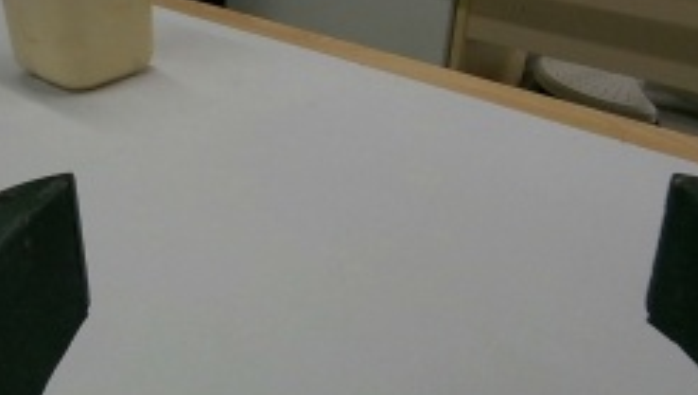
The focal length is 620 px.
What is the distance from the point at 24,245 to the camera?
0.242ft

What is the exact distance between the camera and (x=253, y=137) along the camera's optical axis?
37.7 centimetres

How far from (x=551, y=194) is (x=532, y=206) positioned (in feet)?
0.068

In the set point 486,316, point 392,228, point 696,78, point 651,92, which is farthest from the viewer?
point 651,92

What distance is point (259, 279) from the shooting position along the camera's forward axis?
265mm

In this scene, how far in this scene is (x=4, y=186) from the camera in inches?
12.24

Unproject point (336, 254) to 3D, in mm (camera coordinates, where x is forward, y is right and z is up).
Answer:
(285, -6, -26)

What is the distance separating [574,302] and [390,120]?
185 mm

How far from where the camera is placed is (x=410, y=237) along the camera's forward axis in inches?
11.85

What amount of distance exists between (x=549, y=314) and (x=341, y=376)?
0.094 meters

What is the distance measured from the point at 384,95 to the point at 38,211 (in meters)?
0.387

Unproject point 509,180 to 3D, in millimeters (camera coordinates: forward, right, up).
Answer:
(355, 90, 10)

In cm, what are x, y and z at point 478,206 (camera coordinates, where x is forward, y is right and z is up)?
(32.9, 6.7, -0.4)

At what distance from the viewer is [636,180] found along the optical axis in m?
0.366

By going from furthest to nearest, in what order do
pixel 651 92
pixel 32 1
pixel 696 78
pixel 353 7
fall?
1. pixel 651 92
2. pixel 353 7
3. pixel 696 78
4. pixel 32 1

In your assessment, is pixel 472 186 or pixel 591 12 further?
pixel 591 12

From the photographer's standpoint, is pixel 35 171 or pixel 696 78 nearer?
pixel 35 171

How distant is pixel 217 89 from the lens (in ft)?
1.430

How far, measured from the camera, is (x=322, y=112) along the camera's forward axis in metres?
0.417

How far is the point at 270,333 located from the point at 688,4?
135.9cm

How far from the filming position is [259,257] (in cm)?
27.9

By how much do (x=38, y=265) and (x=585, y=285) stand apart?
249 mm

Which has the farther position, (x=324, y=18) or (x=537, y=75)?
(x=537, y=75)
